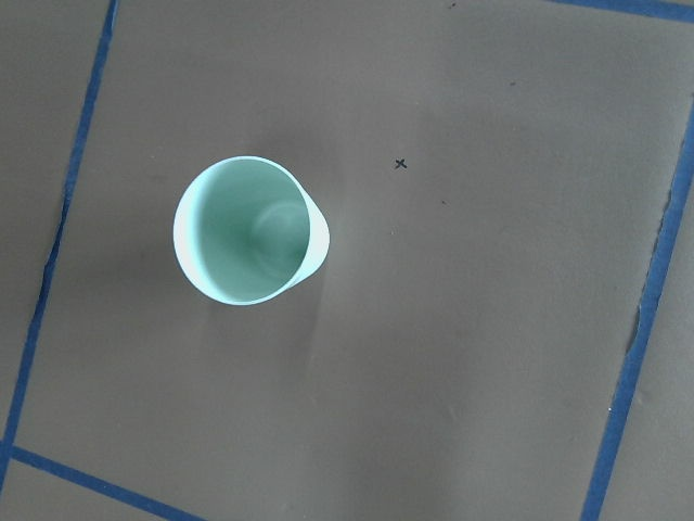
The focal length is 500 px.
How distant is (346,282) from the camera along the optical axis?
0.331 meters

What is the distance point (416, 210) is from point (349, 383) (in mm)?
121

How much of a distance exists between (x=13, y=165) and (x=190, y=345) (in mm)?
197

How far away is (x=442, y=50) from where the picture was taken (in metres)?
0.322

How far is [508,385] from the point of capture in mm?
311

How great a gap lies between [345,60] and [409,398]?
0.741 ft

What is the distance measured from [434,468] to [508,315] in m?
0.108

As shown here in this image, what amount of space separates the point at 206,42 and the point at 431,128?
17.0cm

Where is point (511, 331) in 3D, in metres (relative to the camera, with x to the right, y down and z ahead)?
(0.101, 0.045, 0.311)

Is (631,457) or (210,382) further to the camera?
(210,382)

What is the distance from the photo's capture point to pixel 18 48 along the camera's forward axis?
1.250ft

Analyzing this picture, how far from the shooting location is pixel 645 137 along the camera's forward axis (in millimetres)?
298

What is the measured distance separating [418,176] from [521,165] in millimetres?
64

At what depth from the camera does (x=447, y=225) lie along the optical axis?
319 mm

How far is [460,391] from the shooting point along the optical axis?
316 millimetres

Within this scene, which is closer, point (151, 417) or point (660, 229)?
point (660, 229)

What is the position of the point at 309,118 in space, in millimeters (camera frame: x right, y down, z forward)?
(-26, -94, 337)

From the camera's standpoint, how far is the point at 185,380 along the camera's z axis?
13.80 inches

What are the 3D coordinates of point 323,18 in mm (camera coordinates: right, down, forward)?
(-17, -161, 337)

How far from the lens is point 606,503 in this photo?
299 millimetres

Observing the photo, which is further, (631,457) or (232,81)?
(232,81)
